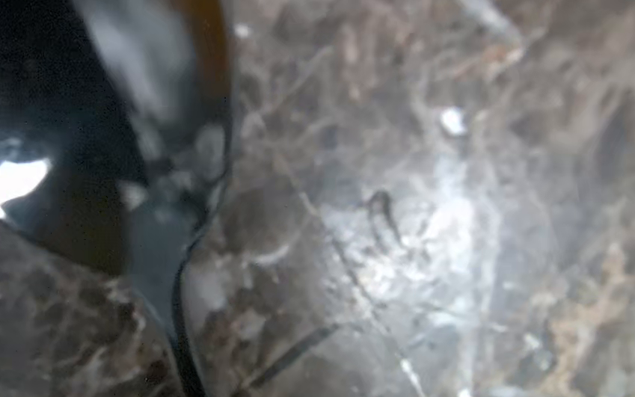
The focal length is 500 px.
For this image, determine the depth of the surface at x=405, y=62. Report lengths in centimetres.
7.3 cm
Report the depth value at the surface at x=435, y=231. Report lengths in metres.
0.080 m
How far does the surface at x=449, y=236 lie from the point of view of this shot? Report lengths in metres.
0.081 m
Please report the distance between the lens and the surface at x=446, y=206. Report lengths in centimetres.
8.0 cm
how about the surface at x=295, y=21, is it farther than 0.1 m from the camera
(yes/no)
no
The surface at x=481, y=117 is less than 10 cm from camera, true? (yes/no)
yes
